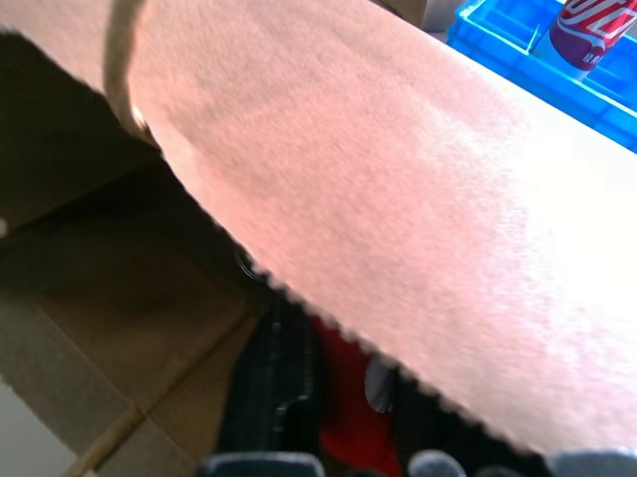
What depth would a depth sensor at the camera report for the spot at pixel (277, 332), in centimeters? Leave out the unit. Answer: 7.0
how far the spot at pixel (373, 381) from the spot at pixel (293, 344)
Answer in centimeters. Leave out the unit. Answer: 1.8
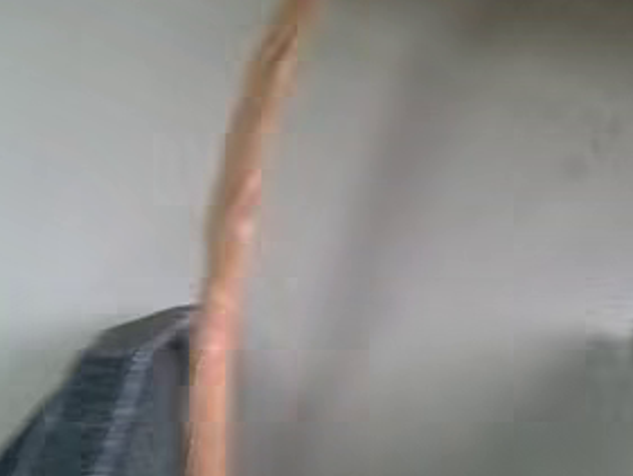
What depth would a depth sensor at the camera report for the spot at pixel (548, 197), in centimeters? Leave out the unit. Answer: 11.8
how far the spot at pixel (516, 89) from the spot at pixel (469, 321)
Answer in centimeters. Leave out the unit. Answer: 3.4
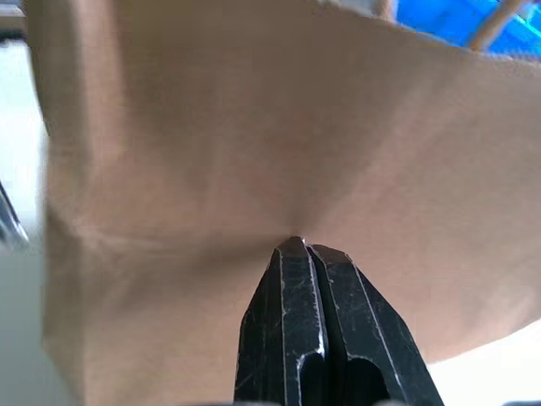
What depth would a depth sensor at the camera report for the spot at pixel (357, 237), in centimeters? Leave out the unit. Answer: 10.8
how far the spot at pixel (357, 237) from the spot at pixel (352, 281)
Answer in centimeters. Leave out the unit. Answer: 3.8
